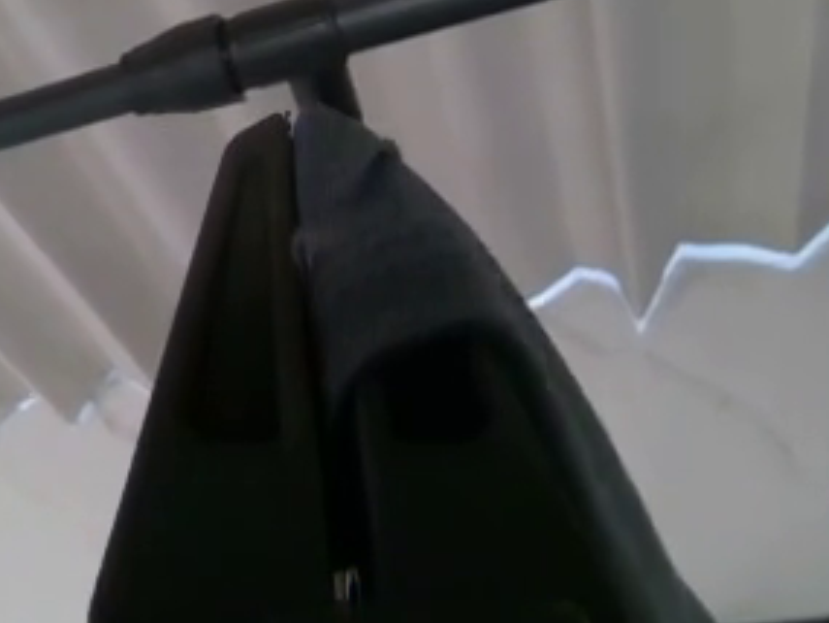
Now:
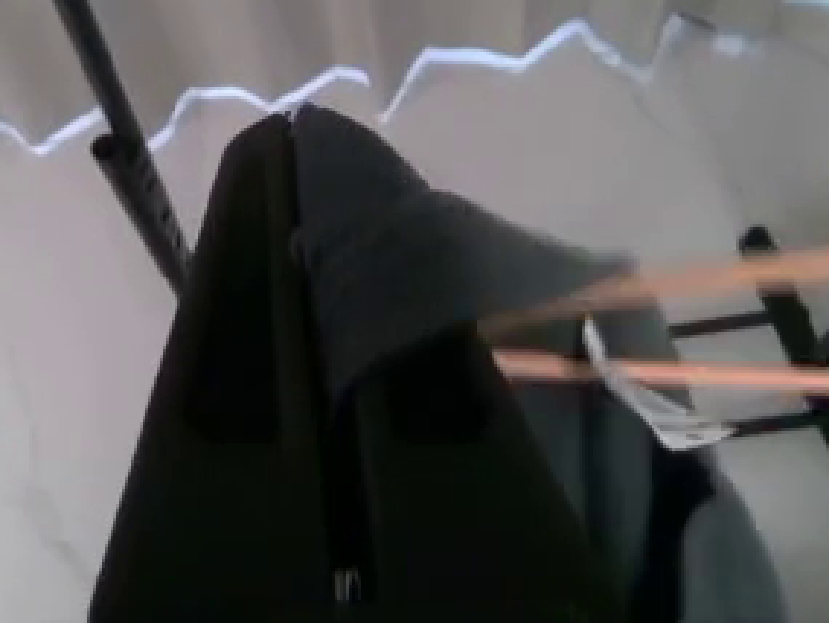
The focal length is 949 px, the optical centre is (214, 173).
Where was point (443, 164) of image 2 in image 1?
[718, 378]
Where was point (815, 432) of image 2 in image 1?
out of view
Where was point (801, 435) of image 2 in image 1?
out of view
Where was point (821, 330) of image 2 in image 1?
out of view
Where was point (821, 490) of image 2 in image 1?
out of view
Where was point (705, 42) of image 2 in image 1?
out of view
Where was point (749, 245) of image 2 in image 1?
out of view
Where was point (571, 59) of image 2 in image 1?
out of view
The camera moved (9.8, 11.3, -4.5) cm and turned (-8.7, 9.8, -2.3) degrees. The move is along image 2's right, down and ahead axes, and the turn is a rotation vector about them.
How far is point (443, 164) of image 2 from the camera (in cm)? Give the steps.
Same point in image 1: (718, 378)
Lens distortion: small
With the camera's turn undone = (718, 378) rotated by (8.7, -9.8, 2.3) degrees = (512, 237)
Disparity in y = 237 - 164 = 73 px
Pixels from centre = 237 - 173 = 64 px
Depth = (focal length * move down - pixels from centre * move ahead) / disparity = (949 * 11.3 - 64 * (-4.5)) / 73 = (10723.7 - (-288)) / 73 = 11011.7 / 73 = 150.8 cm
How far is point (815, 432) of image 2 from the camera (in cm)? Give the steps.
Same point in image 1: out of view, so can't triangulate
Depth ~ 117.8 cm
